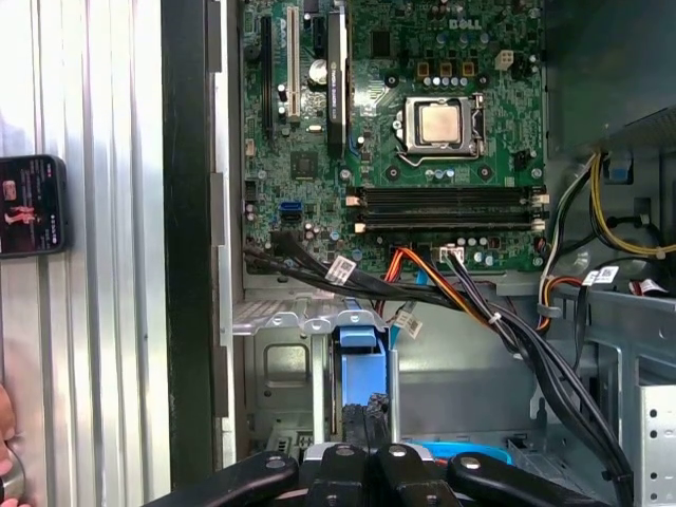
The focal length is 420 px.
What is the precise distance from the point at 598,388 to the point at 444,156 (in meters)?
0.229

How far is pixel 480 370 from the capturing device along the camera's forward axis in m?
0.358

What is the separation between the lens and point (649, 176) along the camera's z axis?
35.3cm

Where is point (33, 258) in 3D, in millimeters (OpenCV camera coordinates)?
(-254, 0, 344)

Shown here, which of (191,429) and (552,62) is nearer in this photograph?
(191,429)

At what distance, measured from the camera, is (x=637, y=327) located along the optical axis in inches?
9.50

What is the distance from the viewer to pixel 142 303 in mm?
347

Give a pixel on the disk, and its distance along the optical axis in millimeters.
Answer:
[357, 340], 192 millimeters

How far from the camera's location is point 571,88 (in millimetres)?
316

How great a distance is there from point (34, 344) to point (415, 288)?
0.316m

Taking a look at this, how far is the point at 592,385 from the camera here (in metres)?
0.343

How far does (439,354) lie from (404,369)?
0.109 ft

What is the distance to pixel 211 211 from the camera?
0.180 m

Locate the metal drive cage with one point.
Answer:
(278,322)

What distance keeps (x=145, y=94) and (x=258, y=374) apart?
252mm

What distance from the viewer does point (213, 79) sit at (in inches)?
7.12

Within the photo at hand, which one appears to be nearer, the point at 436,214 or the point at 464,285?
the point at 464,285

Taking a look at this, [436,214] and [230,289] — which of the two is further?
[436,214]

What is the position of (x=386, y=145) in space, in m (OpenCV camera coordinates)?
(0.038, -0.091, 0.335)
